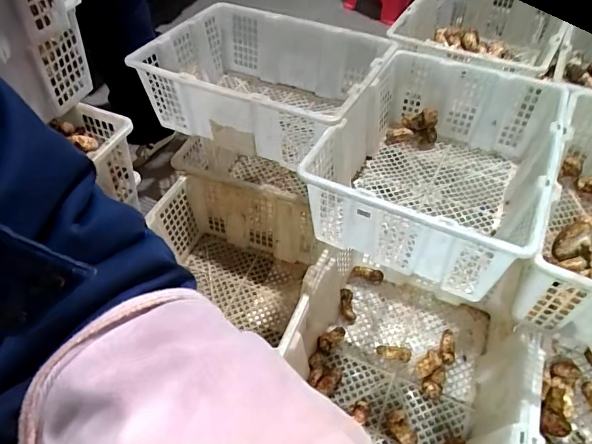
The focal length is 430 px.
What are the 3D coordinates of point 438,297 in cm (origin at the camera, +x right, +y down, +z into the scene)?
(30.1, 16.0, 90.3)

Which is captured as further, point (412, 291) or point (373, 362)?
point (412, 291)

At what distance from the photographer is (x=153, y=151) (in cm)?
118.5

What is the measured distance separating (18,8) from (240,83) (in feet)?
2.065

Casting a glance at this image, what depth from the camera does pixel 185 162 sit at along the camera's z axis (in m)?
1.007

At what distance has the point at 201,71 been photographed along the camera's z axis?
110.1cm

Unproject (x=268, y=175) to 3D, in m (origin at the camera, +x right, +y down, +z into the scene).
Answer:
(-0.074, -0.125, 1.142)

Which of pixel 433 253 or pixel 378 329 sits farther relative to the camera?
pixel 378 329

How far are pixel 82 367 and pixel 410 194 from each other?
2.437ft

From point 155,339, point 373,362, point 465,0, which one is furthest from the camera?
point 465,0

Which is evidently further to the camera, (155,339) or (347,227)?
(347,227)

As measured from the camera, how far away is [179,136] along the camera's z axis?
44.90 inches

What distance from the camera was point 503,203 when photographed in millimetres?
838

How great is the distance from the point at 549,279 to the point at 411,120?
0.494m

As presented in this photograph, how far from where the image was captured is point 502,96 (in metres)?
0.870

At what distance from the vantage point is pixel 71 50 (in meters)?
0.723

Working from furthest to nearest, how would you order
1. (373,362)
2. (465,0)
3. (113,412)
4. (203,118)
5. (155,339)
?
(465,0), (203,118), (373,362), (155,339), (113,412)

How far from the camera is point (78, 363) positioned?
19.1 cm

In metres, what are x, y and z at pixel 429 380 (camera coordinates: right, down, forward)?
(0.241, 0.286, 0.771)

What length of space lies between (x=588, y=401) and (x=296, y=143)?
2.397 ft

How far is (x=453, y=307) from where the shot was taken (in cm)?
89.6

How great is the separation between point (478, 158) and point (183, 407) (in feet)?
2.938

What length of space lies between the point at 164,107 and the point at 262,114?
11.21 inches
